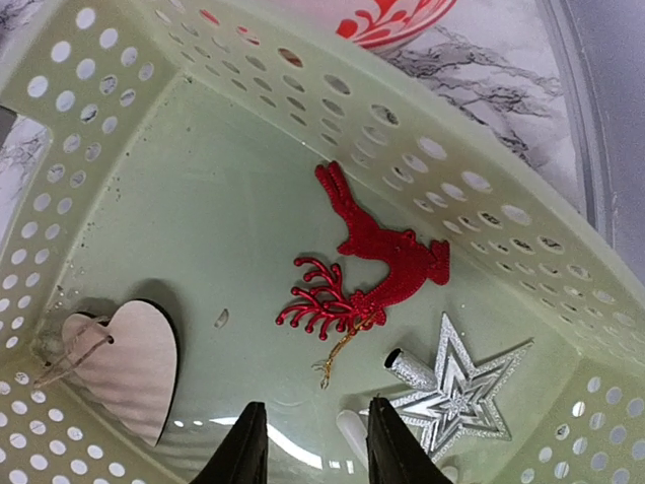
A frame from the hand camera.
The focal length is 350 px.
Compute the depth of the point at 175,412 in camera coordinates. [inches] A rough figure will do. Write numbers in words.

Six inches

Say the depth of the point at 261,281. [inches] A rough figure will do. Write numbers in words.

Six inches

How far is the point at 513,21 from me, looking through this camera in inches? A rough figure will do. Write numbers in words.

Six inches

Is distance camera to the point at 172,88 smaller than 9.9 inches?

Yes

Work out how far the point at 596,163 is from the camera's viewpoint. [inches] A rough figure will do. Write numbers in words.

Seven inches

